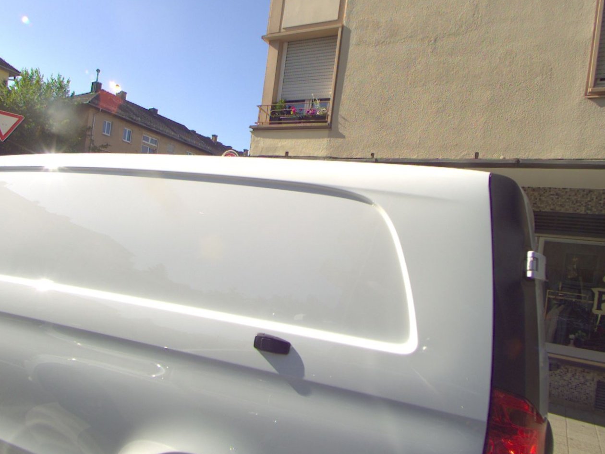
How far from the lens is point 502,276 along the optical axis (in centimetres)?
138

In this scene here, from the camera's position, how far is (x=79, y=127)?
41850 mm

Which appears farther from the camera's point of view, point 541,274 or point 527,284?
point 527,284

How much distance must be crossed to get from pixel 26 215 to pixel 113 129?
45698 millimetres

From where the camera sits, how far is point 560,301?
1324mm

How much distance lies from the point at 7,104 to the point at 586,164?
102ft

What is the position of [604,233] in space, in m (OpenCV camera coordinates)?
(3.94, 0.10, 6.56)

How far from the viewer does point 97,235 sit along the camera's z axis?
2.03 m

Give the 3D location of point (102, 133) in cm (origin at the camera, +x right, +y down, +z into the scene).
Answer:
(-1855, -821, 4297)

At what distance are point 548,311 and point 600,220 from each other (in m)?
6.30

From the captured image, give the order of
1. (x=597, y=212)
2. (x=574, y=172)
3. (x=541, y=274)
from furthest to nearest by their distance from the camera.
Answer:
(x=597, y=212) → (x=574, y=172) → (x=541, y=274)

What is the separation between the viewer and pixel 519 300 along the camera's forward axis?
4.40ft

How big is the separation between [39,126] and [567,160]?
3218cm

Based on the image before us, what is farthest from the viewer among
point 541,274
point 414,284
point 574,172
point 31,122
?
point 31,122

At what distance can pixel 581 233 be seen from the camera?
265 inches

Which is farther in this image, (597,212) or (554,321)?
(597,212)

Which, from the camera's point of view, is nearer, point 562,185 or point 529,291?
point 529,291

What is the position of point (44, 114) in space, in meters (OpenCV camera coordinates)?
(-18.43, -7.71, 32.93)

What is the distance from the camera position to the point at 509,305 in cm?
133

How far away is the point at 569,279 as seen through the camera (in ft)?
4.19

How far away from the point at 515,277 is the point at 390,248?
0.34m

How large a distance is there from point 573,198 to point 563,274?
6312 millimetres

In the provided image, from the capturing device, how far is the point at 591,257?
441 inches
